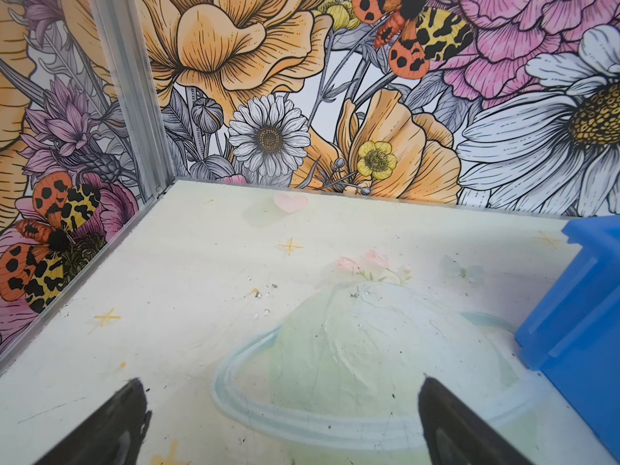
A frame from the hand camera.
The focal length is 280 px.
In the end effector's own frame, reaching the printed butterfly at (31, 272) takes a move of 26.4 cm left, 7.4 cm down and 18.9 cm forward.
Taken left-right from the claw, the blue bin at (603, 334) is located 20.5 cm right.
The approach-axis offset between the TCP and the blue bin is 6.9 cm.
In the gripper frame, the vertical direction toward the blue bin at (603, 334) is down.
